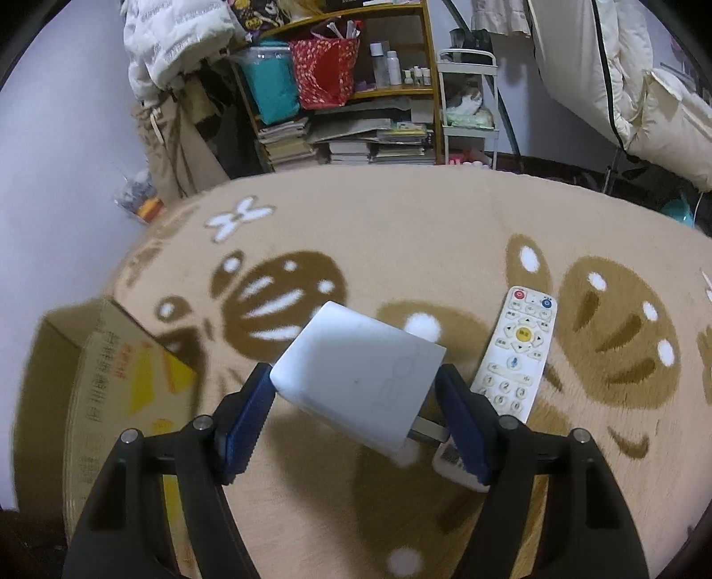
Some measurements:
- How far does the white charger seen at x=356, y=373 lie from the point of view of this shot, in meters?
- 0.100m.
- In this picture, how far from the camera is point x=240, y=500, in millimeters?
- 135mm.
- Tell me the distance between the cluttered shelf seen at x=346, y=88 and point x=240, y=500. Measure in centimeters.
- 95.4cm.
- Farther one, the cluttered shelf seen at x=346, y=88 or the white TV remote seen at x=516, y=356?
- The cluttered shelf.
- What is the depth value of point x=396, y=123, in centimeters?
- 86.2cm.
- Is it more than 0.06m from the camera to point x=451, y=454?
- Yes.
